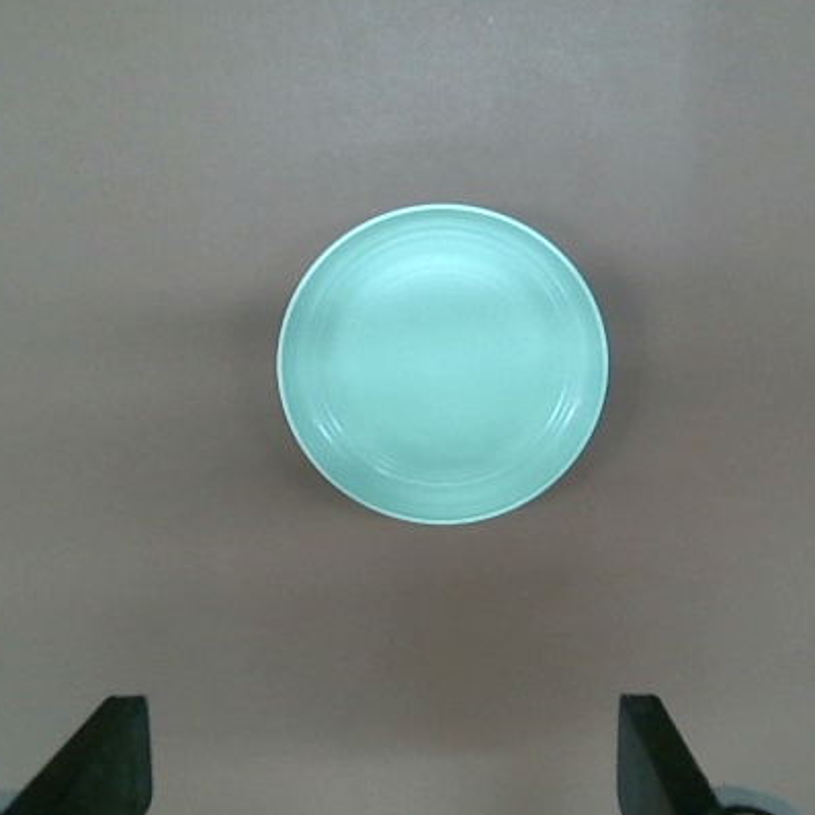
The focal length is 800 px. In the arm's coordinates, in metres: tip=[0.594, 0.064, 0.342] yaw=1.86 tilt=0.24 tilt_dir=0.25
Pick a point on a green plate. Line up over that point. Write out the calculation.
Green plate: at (441, 367)
Spot straight below the gripper: (424, 333)
Offset right in the image ≈ 0.010 m
Offset up in the image ≈ -0.022 m
Image right, in the arm's axes = (cos(yaw), sin(yaw)) = (cos(1.86), sin(1.86)) = (-0.285, 0.958)
Image up, in the arm's axes = (-sin(yaw), cos(yaw)) = (-0.958, -0.285)
Move = offset right · image right + offset up · image up = 0.010 · (-0.285, 0.958) + (-0.022) · (-0.958, -0.285) = (0.018, 0.016) m
Goal = tip + move = (0.594, 0.064) + (0.018, 0.016) = (0.612, 0.080) m
Distance to move = √(0.018² + 0.016²) = 0.024 m
Lined up already (within 0.02 m)? 0.024 ≥ 0.02, so no
